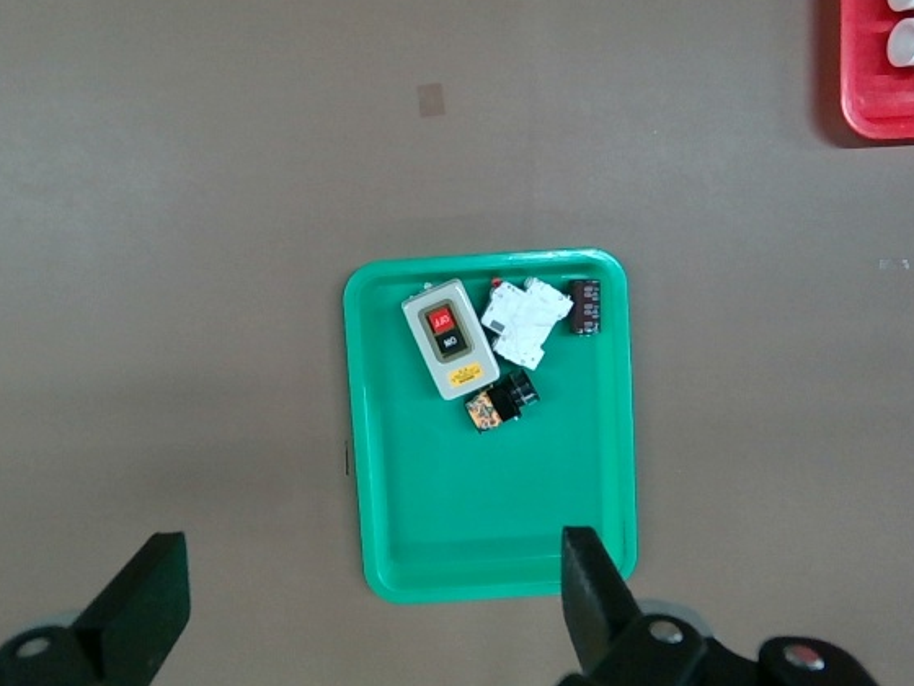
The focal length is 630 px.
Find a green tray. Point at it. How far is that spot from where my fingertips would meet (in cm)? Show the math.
Where the fingertips would meet: pixel (378, 542), depth ≈ 16.4 cm
Green tray: pixel (465, 508), depth ≈ 62.9 cm
Forward = object depth - fingertip depth = 62.9 - 16.4 = 46.5 cm
Right of the fingertips ≈ 5.8 cm
Down from the fingertips ≈ 14.3 cm
Distance = √(forward² + right² + down²) = √(46.5² + 5.8² + 14.3²) = 49.0 cm
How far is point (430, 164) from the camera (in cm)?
60.1
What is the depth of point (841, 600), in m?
0.639
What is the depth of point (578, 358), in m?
0.614
